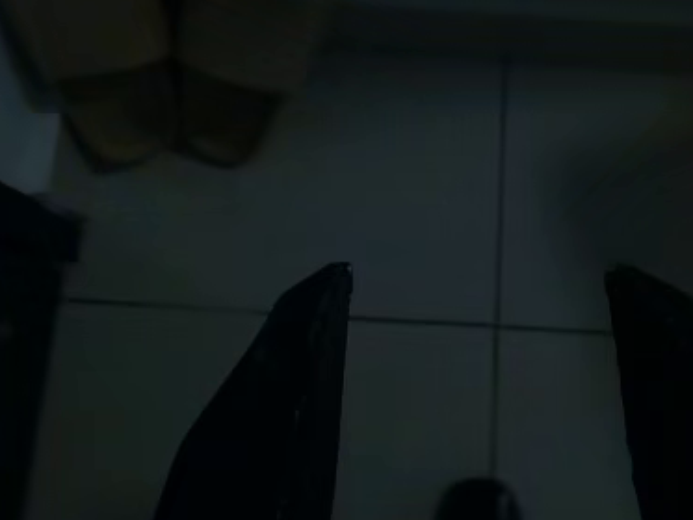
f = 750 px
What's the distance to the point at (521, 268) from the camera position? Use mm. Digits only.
678

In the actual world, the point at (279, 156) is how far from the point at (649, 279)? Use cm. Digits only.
61.4

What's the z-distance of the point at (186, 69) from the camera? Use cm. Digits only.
61.9

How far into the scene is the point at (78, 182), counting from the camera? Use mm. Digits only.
695

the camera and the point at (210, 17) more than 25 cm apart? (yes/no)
Yes.

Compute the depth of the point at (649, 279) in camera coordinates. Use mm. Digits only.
98

